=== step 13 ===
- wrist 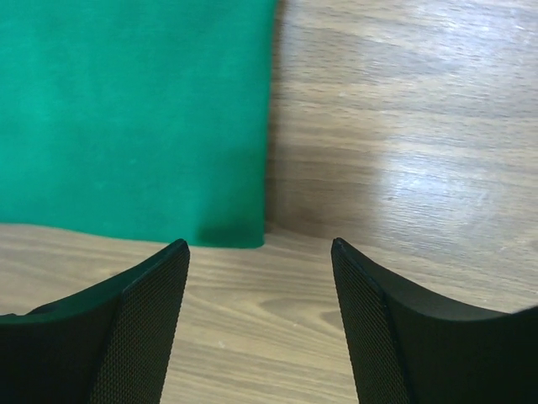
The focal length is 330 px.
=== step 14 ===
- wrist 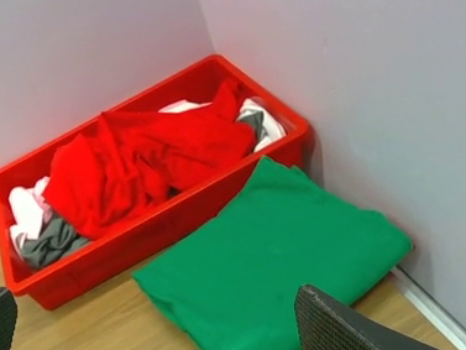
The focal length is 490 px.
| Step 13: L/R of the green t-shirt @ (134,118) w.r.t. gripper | left |
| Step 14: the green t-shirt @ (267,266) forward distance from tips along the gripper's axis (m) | 0.234 |
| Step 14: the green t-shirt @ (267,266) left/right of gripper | right |
